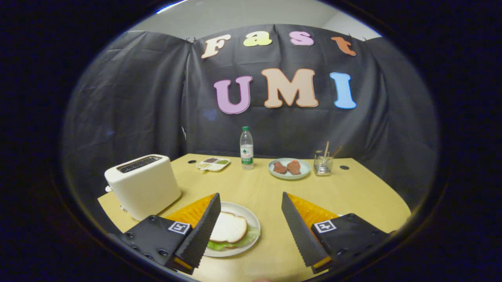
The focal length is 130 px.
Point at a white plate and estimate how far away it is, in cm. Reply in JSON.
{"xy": [306, 167], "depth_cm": 60.9}
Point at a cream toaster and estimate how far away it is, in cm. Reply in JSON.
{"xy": [152, 194], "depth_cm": 25.8}
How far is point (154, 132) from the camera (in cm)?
77.4
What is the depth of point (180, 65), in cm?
84.1
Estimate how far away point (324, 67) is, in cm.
68.3
